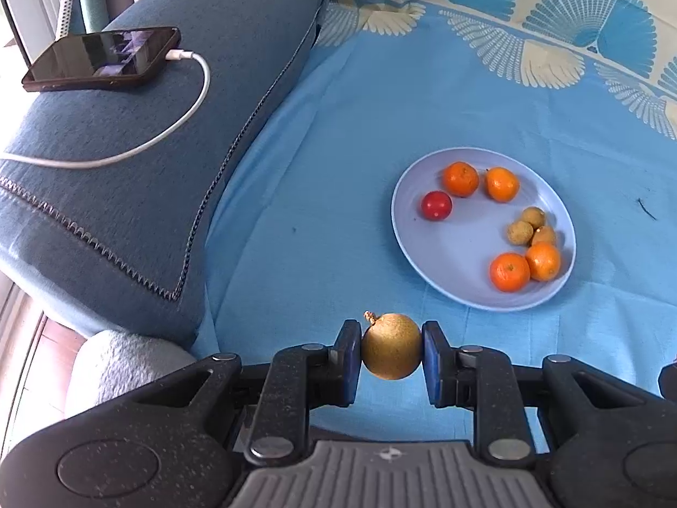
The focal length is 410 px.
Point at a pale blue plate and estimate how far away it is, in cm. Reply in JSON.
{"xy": [404, 216], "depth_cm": 39.0}
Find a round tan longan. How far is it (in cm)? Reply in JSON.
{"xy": [390, 345], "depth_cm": 12.6}
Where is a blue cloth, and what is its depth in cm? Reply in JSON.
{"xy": [648, 281], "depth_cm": 39.5}
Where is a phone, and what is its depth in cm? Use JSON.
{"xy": [103, 57], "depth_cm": 24.8}
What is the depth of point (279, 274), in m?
0.352
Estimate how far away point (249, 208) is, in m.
0.383
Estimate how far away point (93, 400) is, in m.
0.203
